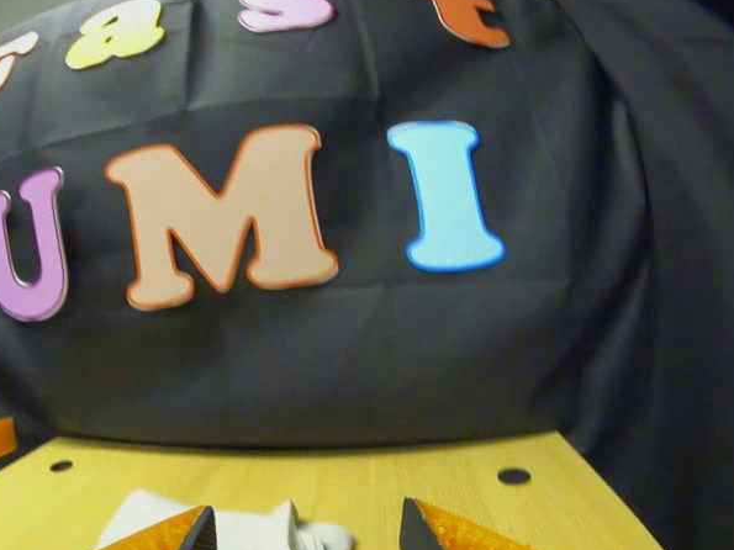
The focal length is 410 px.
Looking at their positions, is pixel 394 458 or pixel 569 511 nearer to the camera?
pixel 569 511

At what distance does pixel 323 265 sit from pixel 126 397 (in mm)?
481

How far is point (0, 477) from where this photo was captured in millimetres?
455

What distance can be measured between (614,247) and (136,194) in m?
0.88

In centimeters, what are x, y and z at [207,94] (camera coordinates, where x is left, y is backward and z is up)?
(25.4, -59.1, 37.6)

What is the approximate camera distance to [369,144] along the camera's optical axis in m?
0.64

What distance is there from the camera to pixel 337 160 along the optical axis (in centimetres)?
64.0

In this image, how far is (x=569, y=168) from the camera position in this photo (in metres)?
0.67

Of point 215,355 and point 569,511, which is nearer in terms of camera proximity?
point 569,511

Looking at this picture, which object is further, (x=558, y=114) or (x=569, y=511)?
(x=558, y=114)

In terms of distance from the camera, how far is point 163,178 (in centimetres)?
58.7

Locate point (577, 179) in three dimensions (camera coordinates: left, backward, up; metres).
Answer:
(-0.407, -0.665, 0.224)

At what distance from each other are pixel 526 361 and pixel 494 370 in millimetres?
66

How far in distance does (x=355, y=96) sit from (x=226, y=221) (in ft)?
1.10

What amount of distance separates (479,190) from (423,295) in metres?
0.23

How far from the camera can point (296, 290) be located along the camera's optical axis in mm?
650

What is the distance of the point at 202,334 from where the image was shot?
64.1 cm

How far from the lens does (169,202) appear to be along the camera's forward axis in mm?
595

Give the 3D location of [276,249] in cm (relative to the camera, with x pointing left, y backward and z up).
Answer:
(14.6, -64.0, 5.0)

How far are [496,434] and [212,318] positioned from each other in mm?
587

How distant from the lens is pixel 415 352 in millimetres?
657
